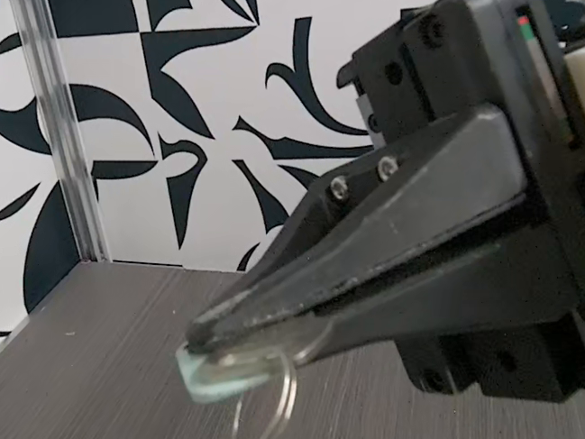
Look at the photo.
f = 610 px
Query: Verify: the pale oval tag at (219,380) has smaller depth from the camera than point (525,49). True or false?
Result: true
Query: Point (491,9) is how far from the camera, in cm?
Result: It's about 14.1 cm away.
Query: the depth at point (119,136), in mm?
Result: 843 mm.
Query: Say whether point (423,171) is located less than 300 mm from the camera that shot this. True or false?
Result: true
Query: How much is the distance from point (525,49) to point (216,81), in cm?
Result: Approximately 66.0 cm.
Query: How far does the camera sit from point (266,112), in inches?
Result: Somewhere near 30.5 in.
